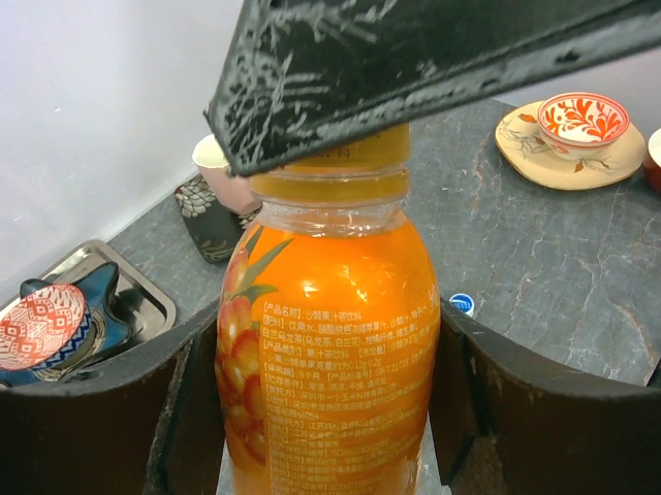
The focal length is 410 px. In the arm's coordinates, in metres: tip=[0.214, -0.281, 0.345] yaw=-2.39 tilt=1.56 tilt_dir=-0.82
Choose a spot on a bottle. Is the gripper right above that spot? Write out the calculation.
Bottle: at (328, 315)
Where the gripper would land: (388, 471)
Offset right in the picture: about 0.008 m (measured in the arm's xy plane; from this camera angle, the point appears left of the landing spot)
Offset up in the picture: about -0.037 m (measured in the arm's xy plane; from this camera angle, the point appears above the landing spot)
Picture right, in the arm's axes = (cos(yaw), sin(yaw)) = (cos(-2.39), sin(-2.39)) = (-0.731, -0.683)
Picture up, in the arm's axes = (-sin(yaw), cos(yaw)) = (0.683, -0.731)
Move = offset right * picture right + offset up * picture up = 0.008 * (-0.731, -0.683) + (-0.037) * (0.683, -0.731) = (-0.031, 0.022) m
New position = tip + move = (0.214, -0.281) + (-0.031, 0.022) = (0.183, -0.259) m
Length of the move = sqrt((-0.031)^2 + 0.022^2) = 0.038 m
Lined up (within 0.02 m)? 0.038 >= 0.02, so no
